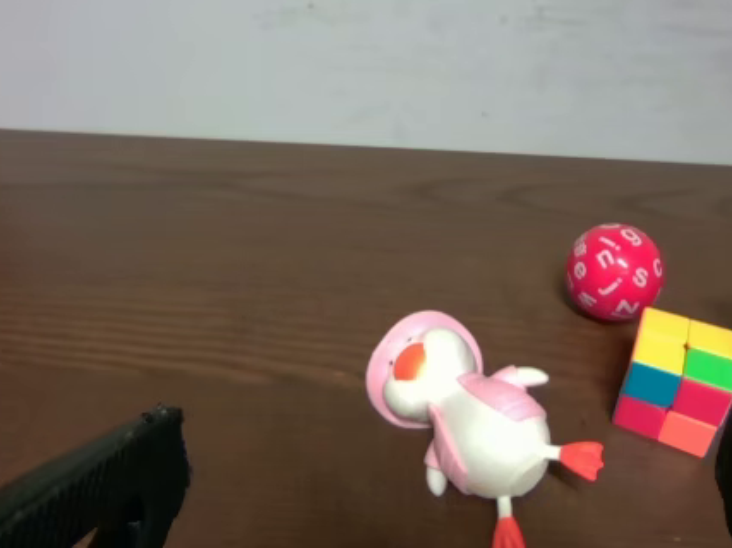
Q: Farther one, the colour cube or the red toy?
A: the red toy
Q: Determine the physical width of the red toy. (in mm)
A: 59 mm
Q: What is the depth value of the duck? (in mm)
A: 241 mm
